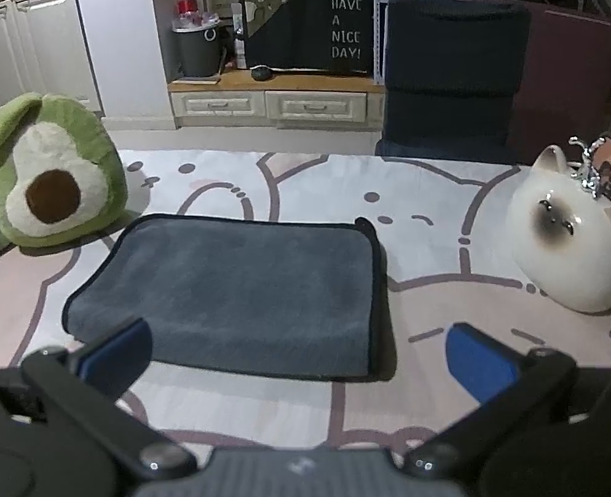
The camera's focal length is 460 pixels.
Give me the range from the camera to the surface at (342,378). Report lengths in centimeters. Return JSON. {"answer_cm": 38.1}
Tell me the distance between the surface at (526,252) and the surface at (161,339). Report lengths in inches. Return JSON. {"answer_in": 14.4}
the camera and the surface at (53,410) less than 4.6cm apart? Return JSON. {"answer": false}
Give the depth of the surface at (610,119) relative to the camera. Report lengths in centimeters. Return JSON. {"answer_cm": 189.4}
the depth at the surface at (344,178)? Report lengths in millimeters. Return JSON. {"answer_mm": 593}
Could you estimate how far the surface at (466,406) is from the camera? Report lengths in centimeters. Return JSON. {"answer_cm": 35.1}
